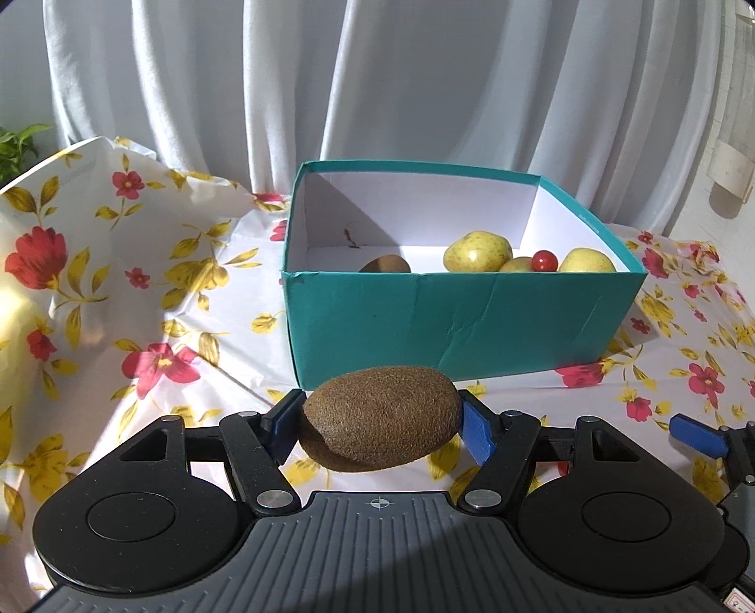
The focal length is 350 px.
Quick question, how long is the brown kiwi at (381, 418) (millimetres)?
61 mm
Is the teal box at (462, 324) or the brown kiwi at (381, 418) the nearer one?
the brown kiwi
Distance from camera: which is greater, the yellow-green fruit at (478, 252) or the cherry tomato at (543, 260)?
the yellow-green fruit
